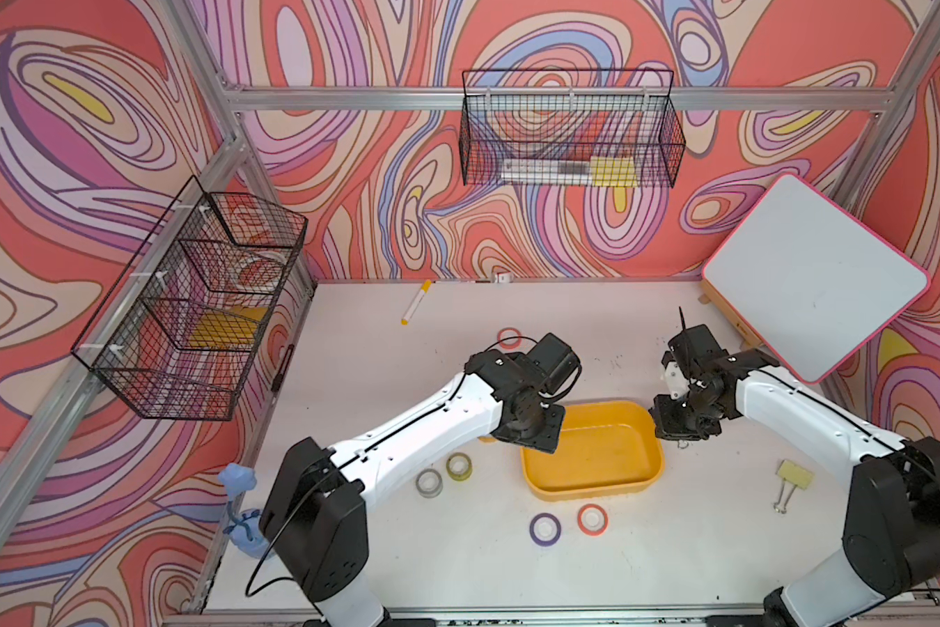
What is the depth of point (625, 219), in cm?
114.2
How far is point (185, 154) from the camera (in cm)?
83.0
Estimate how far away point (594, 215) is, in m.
1.14
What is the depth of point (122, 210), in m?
0.70
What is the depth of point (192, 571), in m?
0.84
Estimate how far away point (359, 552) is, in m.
0.46
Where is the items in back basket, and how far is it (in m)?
(517, 170), 0.833 m
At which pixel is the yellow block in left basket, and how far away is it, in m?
(222, 326), 0.724 m
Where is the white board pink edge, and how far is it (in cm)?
(818, 291), 97.8 cm
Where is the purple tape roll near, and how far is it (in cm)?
(544, 529), 85.7 cm
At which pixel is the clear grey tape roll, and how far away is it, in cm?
(428, 481), 90.7 cm
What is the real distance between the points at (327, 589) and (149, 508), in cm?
48.2
